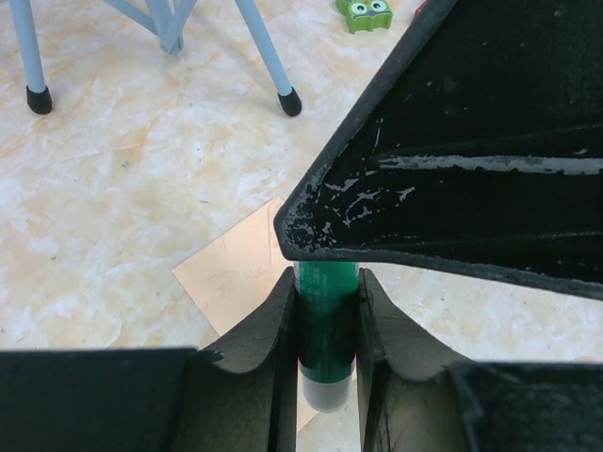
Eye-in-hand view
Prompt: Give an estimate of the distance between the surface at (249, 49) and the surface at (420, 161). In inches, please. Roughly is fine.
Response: 17 in

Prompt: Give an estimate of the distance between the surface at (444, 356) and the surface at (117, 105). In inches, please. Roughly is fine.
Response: 17 in

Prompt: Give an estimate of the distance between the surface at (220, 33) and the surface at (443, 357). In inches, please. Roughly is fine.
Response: 18 in

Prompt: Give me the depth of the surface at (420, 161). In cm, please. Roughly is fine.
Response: 8 cm

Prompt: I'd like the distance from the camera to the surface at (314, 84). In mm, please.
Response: 428 mm

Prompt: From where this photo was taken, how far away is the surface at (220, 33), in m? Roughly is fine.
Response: 0.46 m

